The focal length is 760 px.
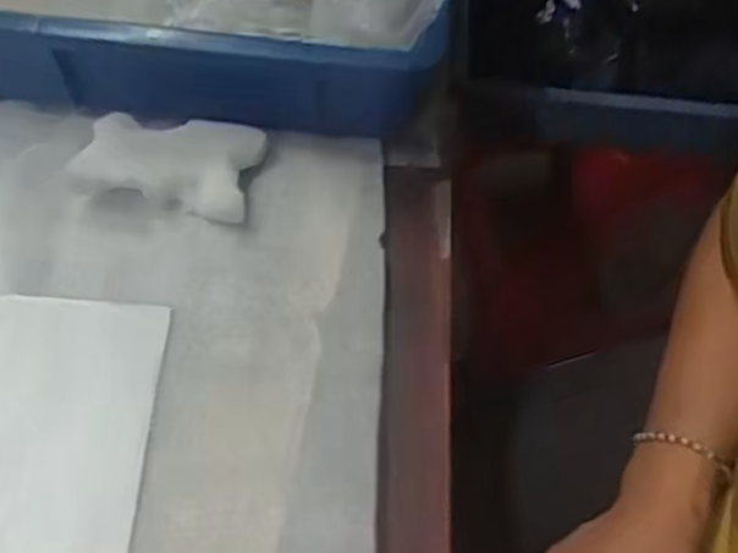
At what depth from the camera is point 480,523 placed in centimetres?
51.9

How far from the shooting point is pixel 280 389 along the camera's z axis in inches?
15.08

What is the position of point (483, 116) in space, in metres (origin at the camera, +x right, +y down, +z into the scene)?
(0.102, -0.143, 0.683)

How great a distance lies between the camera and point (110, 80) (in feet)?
1.412

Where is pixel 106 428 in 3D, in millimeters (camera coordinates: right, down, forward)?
(-126, 73, 367)

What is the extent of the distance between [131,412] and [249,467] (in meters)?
0.065

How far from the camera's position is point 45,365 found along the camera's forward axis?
379 mm

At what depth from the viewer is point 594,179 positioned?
769 mm

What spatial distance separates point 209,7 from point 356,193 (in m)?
0.165

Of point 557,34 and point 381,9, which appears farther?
point 557,34

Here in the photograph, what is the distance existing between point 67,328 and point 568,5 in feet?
2.076

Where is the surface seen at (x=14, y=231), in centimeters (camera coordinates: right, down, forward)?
(-20.0, -2.5, 43.0)

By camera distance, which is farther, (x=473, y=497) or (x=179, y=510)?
(x=473, y=497)

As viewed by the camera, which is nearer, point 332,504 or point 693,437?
point 332,504

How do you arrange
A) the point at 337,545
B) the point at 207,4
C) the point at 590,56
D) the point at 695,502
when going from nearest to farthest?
the point at 337,545 → the point at 695,502 → the point at 207,4 → the point at 590,56

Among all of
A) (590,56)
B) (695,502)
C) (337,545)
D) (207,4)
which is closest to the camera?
(337,545)

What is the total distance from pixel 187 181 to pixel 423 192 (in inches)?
5.33

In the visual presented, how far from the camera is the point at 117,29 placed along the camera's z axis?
15.59 inches

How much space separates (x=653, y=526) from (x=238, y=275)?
0.258 meters

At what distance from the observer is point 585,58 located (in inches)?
27.87

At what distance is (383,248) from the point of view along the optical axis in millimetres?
417

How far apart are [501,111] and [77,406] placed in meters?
0.446

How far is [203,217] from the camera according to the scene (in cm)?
42.6
